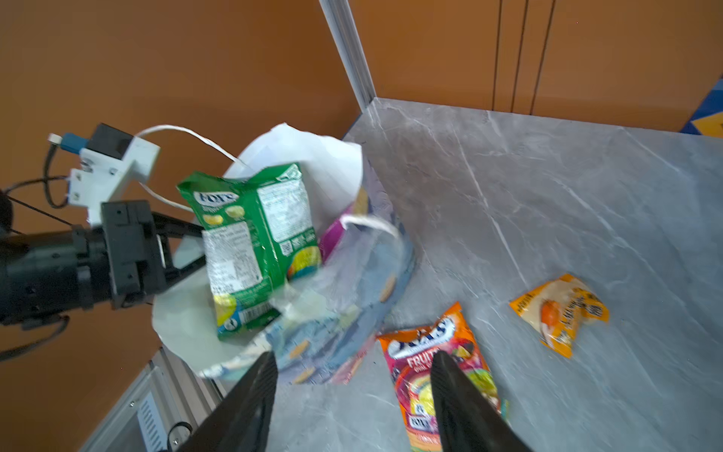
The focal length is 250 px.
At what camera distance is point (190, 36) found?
41.5 centimetres

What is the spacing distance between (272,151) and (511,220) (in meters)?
0.37

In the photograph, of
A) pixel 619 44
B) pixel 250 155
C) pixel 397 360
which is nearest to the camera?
pixel 250 155

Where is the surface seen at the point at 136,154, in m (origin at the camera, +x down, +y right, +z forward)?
(-0.057, -0.197, 0.230)

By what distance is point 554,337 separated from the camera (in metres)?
0.30

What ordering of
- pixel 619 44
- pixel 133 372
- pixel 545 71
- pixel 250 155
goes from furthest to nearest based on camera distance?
pixel 133 372
pixel 545 71
pixel 619 44
pixel 250 155

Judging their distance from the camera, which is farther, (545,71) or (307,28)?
(307,28)

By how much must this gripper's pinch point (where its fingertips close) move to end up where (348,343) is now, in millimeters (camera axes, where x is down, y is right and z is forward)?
(70, -6, 173)

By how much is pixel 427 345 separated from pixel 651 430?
0.22m

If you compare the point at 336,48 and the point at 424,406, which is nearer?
the point at 424,406

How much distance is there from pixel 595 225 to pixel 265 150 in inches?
17.94

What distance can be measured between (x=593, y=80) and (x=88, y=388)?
1032 mm

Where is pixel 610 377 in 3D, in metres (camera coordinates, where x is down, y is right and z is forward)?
(0.162, 0.286, 0.281)

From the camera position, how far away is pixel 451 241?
0.43 metres

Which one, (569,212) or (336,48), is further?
(336,48)

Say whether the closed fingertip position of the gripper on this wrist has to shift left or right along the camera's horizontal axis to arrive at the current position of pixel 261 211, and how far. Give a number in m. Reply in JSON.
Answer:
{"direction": "left", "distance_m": 0.088}

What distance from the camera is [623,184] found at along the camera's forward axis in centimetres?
37.4

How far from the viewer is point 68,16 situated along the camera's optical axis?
1.050 ft

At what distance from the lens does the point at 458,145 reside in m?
0.53

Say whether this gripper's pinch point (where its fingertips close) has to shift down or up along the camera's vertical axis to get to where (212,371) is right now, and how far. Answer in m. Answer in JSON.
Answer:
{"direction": "down", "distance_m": 0.033}

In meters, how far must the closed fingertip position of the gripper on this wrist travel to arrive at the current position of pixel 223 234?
0.18

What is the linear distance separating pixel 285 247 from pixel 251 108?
1.292 ft

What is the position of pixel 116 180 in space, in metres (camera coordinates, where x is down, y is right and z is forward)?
(-0.032, -0.200, 0.214)

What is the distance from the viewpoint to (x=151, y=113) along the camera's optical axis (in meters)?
0.41

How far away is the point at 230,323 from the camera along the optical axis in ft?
0.74

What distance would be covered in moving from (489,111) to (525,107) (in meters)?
0.07

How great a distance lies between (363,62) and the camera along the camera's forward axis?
2.197 feet
